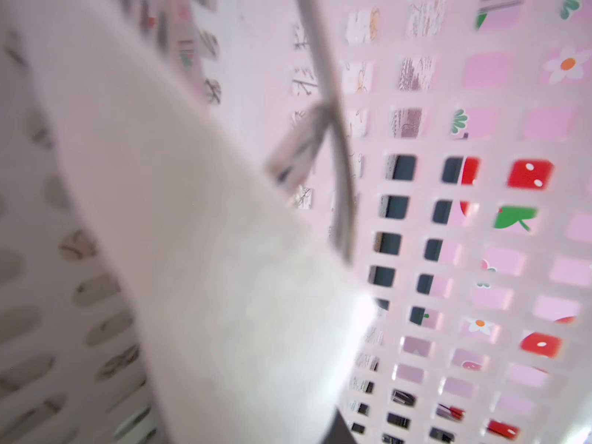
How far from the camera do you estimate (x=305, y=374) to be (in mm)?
62

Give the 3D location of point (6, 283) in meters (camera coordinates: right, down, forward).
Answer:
(-0.051, 0.010, 0.039)

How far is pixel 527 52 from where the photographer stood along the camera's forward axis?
2.37 inches

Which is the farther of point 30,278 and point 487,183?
point 487,183

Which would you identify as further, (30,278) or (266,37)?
(266,37)

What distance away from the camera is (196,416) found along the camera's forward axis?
5.7 centimetres

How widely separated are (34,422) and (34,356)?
0.01 m

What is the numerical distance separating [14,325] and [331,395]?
0.07m

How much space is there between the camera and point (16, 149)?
0.125ft

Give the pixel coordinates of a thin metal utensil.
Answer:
(327, 115)

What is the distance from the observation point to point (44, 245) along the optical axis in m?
0.04

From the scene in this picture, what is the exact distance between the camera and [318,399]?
63 mm

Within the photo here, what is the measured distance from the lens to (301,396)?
6.1cm

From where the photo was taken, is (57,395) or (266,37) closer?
(57,395)

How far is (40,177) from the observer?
4.1 cm

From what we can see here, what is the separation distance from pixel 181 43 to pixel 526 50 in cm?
7.7

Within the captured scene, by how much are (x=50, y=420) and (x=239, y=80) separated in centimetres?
9.0

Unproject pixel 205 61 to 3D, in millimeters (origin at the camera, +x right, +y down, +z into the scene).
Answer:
(-24, -38, 64)
